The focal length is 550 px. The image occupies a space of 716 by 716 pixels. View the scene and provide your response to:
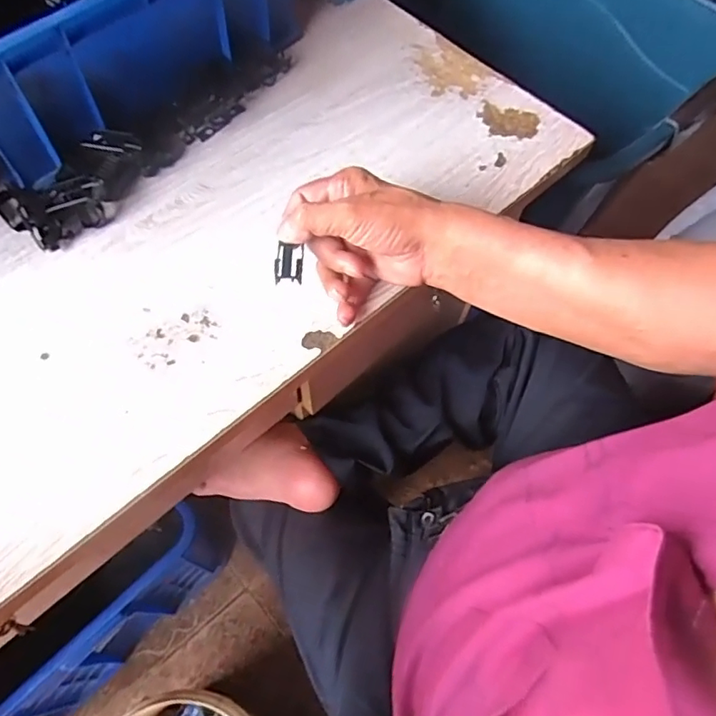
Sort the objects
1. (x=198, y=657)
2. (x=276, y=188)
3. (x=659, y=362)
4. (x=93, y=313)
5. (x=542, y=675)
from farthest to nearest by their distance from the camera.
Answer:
(x=198, y=657) > (x=276, y=188) > (x=93, y=313) > (x=659, y=362) > (x=542, y=675)

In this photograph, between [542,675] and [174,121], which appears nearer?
[542,675]

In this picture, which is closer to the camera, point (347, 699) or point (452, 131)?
point (347, 699)

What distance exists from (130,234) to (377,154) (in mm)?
237

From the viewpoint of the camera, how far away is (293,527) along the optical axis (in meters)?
0.569

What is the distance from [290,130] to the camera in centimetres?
53.9

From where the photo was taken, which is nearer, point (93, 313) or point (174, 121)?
point (93, 313)

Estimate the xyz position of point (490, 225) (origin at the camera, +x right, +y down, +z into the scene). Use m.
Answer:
(0.090, -0.090, 0.380)

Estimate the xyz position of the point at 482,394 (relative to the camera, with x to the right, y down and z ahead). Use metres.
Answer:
(0.139, 0.041, 0.624)

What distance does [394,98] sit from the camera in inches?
22.15

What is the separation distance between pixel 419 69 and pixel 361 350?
0.297m

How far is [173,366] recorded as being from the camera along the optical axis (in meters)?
0.418

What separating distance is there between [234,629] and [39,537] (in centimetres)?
76.8

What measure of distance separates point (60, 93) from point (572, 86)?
0.950m

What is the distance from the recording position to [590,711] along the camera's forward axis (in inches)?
8.70

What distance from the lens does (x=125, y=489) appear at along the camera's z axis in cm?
37.4

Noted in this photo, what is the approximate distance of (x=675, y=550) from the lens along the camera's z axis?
219 millimetres

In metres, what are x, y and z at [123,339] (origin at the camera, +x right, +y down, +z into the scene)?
(-0.183, -0.015, 0.424)

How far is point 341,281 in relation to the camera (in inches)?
16.64

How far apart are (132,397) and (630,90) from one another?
3.489 feet

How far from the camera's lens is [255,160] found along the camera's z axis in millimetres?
519

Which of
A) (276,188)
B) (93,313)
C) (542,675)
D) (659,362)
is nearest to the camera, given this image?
(542,675)

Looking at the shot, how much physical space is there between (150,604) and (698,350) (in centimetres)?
91.3
